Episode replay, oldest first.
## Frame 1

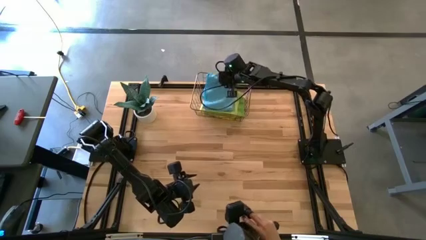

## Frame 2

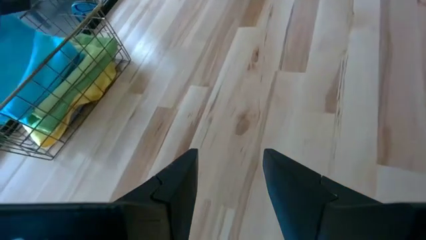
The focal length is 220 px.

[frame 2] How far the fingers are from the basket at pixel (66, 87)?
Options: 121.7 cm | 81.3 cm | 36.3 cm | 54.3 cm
36.3 cm

